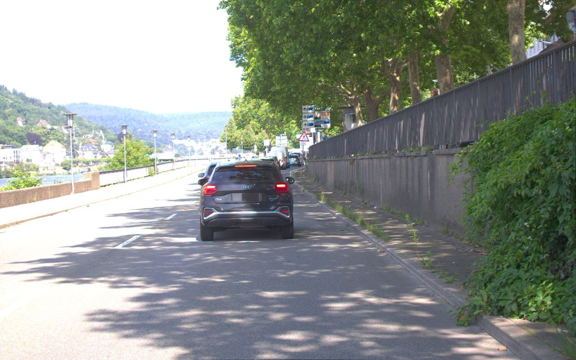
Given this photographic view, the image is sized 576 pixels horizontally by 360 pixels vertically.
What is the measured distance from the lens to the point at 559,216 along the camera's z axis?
9.07 m

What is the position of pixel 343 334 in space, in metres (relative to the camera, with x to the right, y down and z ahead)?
(0.51, 1.39, 9.14)

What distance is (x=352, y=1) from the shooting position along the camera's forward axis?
32.7 metres

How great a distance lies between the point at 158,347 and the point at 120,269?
6.35 meters

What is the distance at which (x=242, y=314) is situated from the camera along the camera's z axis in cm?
1043

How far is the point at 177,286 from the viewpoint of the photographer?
504 inches

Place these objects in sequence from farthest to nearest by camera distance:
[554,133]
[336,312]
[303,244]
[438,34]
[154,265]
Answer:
[438,34] → [303,244] → [154,265] → [336,312] → [554,133]

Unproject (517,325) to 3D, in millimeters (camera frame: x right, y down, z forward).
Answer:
(1916, 1228, 8495)

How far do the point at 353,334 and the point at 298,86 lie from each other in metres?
62.8

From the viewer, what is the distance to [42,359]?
8070 millimetres

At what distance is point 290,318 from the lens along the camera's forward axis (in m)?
9.94

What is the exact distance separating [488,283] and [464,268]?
7.93 feet

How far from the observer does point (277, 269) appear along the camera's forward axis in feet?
47.1

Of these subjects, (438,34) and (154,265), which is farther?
(438,34)

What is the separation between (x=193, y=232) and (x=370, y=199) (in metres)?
10.8

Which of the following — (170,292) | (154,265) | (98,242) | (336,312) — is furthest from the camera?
(98,242)

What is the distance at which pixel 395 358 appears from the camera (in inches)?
312

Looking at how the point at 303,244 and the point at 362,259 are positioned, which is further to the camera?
the point at 303,244

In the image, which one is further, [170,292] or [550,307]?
[170,292]

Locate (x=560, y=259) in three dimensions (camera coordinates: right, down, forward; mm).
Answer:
(2549, 763, 9535)

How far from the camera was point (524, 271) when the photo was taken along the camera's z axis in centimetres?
998

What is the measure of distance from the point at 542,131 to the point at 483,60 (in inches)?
1708

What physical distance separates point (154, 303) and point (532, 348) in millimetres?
4903
